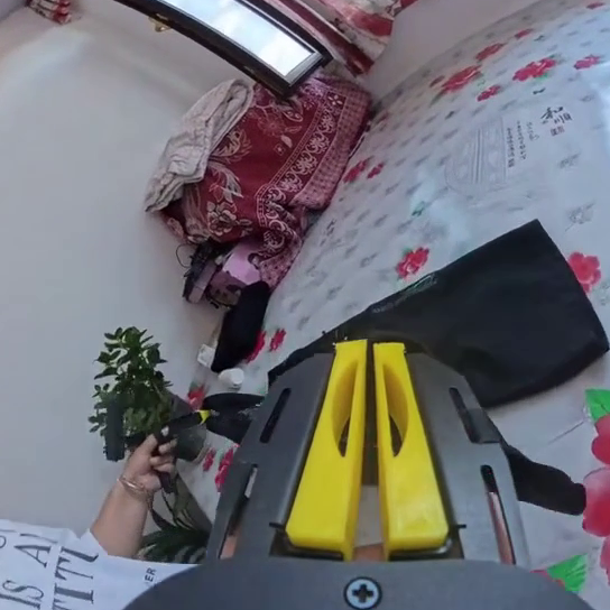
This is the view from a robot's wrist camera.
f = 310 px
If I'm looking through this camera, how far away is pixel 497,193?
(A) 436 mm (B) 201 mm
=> A
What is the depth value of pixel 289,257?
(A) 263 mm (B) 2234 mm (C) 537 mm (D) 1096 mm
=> D
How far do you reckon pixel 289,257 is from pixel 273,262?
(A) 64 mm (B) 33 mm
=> A
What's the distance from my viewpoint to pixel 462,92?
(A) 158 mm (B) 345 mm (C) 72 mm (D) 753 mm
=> D
